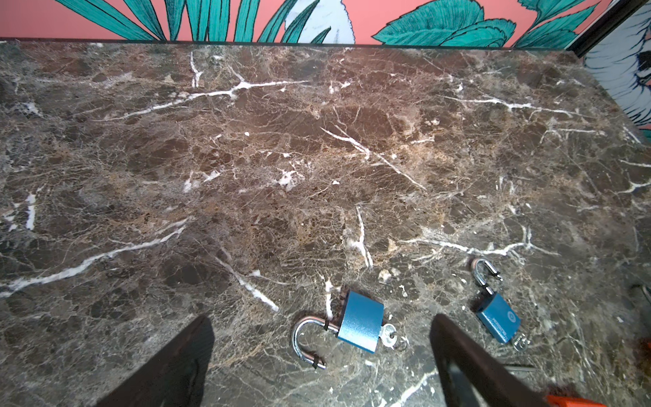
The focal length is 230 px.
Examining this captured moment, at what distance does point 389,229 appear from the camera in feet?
0.944

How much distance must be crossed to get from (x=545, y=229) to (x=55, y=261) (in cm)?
58.6

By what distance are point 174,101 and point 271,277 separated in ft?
0.859

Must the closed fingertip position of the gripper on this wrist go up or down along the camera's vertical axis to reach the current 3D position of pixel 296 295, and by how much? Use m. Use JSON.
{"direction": "down", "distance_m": 0.048}

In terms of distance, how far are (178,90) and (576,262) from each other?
0.591 m

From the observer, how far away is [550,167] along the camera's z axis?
374 millimetres

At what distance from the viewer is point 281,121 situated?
1.079 feet

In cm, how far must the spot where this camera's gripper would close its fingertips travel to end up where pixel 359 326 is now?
15.4

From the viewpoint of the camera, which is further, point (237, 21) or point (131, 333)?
point (237, 21)

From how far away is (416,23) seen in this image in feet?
1.486

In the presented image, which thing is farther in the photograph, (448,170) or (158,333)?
(448,170)

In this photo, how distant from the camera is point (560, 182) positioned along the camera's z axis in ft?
1.193

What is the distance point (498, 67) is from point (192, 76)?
57.4 cm

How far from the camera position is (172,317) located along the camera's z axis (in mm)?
218

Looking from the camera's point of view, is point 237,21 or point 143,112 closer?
point 143,112

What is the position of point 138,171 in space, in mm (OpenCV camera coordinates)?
(-211, -27, 269)

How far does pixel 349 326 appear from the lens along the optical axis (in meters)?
0.224

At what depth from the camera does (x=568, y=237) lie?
0.323 meters

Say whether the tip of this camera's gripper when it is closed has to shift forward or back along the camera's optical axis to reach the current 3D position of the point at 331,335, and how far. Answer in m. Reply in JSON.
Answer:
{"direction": "forward", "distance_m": 0.139}

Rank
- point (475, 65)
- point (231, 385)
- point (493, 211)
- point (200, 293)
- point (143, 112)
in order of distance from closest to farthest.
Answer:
point (231, 385)
point (200, 293)
point (143, 112)
point (493, 211)
point (475, 65)

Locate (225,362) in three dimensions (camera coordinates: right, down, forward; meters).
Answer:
(-0.085, 0.143, 0.211)

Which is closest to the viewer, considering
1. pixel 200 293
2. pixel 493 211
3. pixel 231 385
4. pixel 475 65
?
pixel 231 385

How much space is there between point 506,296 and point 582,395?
0.106 m

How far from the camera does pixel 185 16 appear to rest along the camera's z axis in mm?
363

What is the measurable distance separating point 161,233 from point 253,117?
179 mm

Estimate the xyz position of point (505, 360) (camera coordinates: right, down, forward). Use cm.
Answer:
(20.3, 16.6, 24.7)

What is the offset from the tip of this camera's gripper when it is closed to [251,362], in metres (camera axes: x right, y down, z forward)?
(-0.062, 0.094, 0.120)
